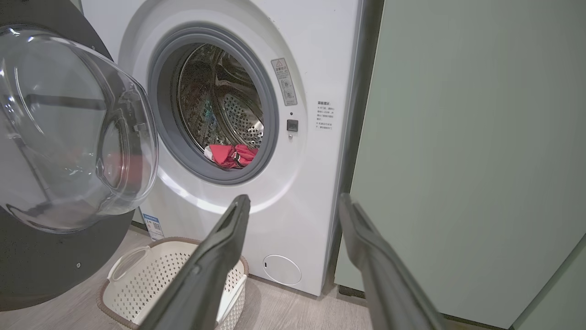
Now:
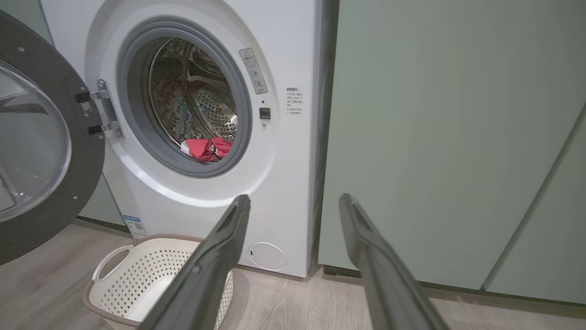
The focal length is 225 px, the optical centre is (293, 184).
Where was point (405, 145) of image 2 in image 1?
[441, 169]
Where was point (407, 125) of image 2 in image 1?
[446, 148]
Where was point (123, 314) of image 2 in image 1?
[134, 315]
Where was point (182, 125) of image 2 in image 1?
[207, 129]
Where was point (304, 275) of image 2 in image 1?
[318, 293]
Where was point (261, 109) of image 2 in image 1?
[288, 121]
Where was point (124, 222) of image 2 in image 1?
[143, 221]
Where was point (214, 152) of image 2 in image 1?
[236, 159]
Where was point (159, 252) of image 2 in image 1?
[174, 255]
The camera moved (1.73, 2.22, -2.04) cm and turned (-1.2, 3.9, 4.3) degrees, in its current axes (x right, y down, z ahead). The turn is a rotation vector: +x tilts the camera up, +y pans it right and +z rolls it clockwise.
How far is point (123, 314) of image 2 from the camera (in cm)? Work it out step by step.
Match in image 1: (134, 315)
Lens distortion: small
With the camera's turn undone = (134, 315) rotated by (1.2, -3.9, -4.3) degrees = (123, 328)
Shift in y = 328 − 314 = 14 px
Pixels from centre = 328 − 184 = 144 px
Depth = (focal length × move down − pixels from centre × move ahead) ÷ shift = (225 × 2.22 − 144 × (-2.04)) ÷ 14 = (499.5 − (-293.76)) ÷ 14 = 793.26 ÷ 14 = 56.7 cm
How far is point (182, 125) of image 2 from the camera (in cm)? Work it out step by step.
Match in image 1: (207, 129)
Lens distortion: small
With the camera's turn undone = (207, 129) rotated by (1.2, -3.9, -4.3) degrees = (184, 130)
Shift in y = 130 − 125 = 5 px, too small to triangulate
Depth ≈ 84.9 cm
